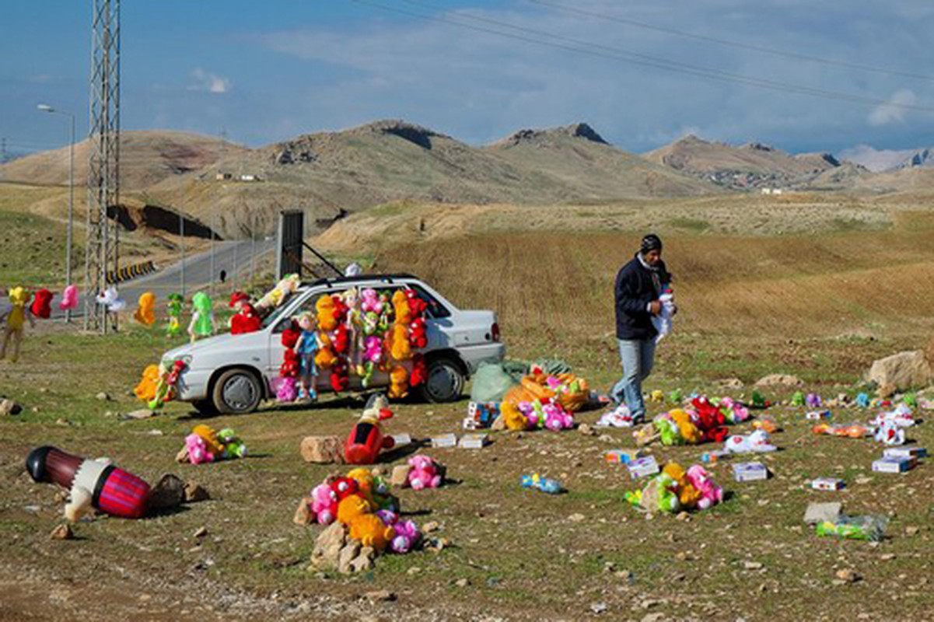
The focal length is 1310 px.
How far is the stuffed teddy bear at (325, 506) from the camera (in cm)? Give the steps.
Edge pixels: (323, 483), (323, 525)
Actual span ≈ 32.2 cm
Span in the image = 525 - 483 = 42 px
Distance from the camera = focal length * actual span / span in the image = 1310 * 32.2 / 42 = 1004.3 cm
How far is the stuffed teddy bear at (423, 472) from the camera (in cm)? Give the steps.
Edge pixels: (421, 454), (421, 490)
Actual span ≈ 31.4 cm
Span in the image = 490 - 454 = 36 px
Distance from the camera = focal length * actual span / span in the image = 1310 * 31.4 / 36 = 1142.6 cm
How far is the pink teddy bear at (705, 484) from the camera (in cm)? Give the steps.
Edge pixels: (696, 464), (710, 507)
Actual span ≈ 36.0 cm
Span in the image = sqrt((710 - 696)^2 + (507 - 464)^2) = 45 px
Distance from the camera = focal length * actual span / span in the image = 1310 * 36.0 / 45 = 1048.0 cm
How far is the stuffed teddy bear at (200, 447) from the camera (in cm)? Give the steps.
Edge pixels: (193, 433), (202, 463)
Actual span ≈ 31.4 cm
Span in the image = sqrt((202 - 193)^2 + (463 - 433)^2) = 31 px
Distance from the camera = focal length * actual span / span in the image = 1310 * 31.4 / 31 = 1326.9 cm
